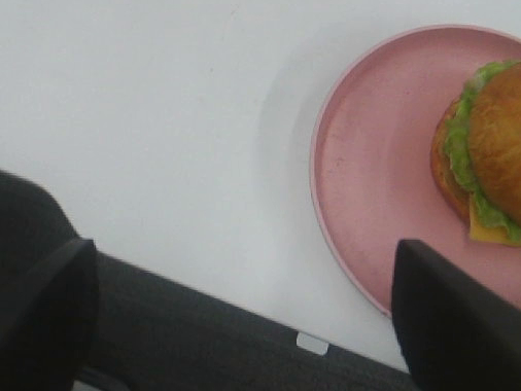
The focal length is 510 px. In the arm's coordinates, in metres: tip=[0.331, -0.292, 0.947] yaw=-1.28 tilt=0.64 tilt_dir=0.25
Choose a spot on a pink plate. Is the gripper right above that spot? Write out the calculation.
Pink plate: at (371, 162)
Going straight down, the gripper lands at: (230, 279)
Error right in the picture ~ 0.092 m
Error up in the picture ~ 0.074 m
Picture right, in the arm's axes = (cos(yaw), sin(yaw)) = (cos(-1.28), sin(-1.28)) = (0.287, -0.958)
Picture up, in the arm's axes = (-sin(yaw), cos(yaw)) = (0.958, 0.287)
Move = error right * picture right + error up * picture up = 0.092 * (0.287, -0.958) + 0.074 * (0.958, 0.287) = (0.097, -0.067) m
Target = tip + move = (0.331, -0.292) + (0.097, -0.067) = (0.428, -0.359) m
Length of the move = sqrt(0.097**2 + (-0.067)**2) = 0.118 m
Lined up (within 0.02 m)? 0.118 >= 0.02, so no
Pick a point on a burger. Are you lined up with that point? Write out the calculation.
Burger: at (515, 155)
Going straight down, the gripper lands at: (230, 279)
Error right in the picture ~ 0.128 m
Error up in the picture ~ 0.054 m
Picture right, in the arm's axes = (cos(yaw), sin(yaw)) = (cos(-1.28), sin(-1.28)) = (0.287, -0.958)
Picture up, in the arm's axes = (-sin(yaw), cos(yaw)) = (0.958, 0.287)
Move = error right * picture right + error up * picture up = 0.128 * (0.287, -0.958) + 0.054 * (0.958, 0.287) = (0.088, -0.107) m
Target = tip + move = (0.331, -0.292) + (0.088, -0.107) = (0.419, -0.399) m
Length of the move = sqrt(0.088**2 + (-0.107)**2) = 0.139 m
Lined up (within 0.02 m)? 0.139 >= 0.02, so no
